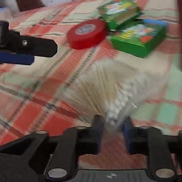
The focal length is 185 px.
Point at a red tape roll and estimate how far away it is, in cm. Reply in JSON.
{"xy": [87, 34], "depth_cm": 28.7}
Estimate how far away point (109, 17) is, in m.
0.283
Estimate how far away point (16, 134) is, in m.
0.183
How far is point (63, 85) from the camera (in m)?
0.229
